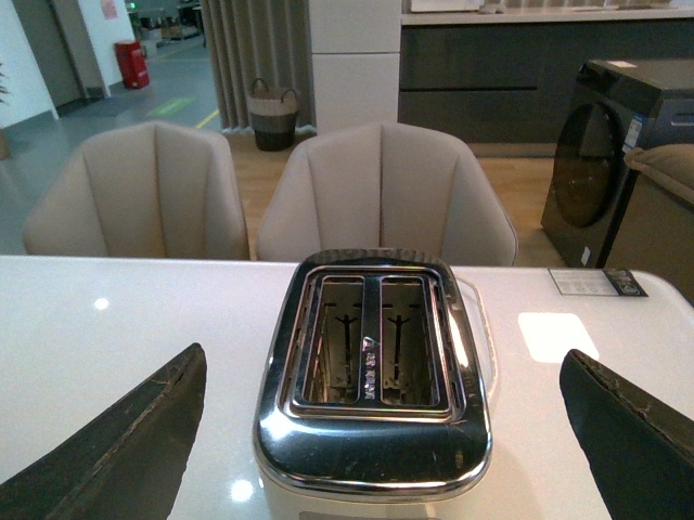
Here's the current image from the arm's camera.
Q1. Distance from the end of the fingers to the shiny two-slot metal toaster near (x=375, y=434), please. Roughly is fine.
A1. 18 centimetres

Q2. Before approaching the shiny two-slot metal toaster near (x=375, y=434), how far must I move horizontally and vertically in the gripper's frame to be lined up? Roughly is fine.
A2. 1 centimetre right; 15 centimetres down

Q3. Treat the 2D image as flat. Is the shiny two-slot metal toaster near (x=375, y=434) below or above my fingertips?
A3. below

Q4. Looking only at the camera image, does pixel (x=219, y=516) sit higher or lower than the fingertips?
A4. lower

